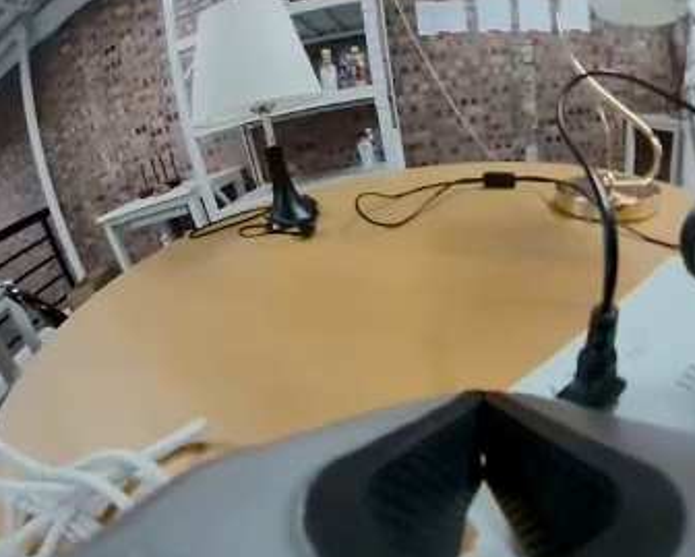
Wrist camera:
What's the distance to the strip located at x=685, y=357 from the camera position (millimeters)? Around 99 mm
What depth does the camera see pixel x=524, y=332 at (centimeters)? Around 17.3 cm
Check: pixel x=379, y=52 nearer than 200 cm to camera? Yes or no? Yes
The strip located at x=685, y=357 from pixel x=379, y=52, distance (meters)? Around 1.324 m
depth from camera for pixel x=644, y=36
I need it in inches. Around 38.9 in
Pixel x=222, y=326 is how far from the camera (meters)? Around 0.297 m
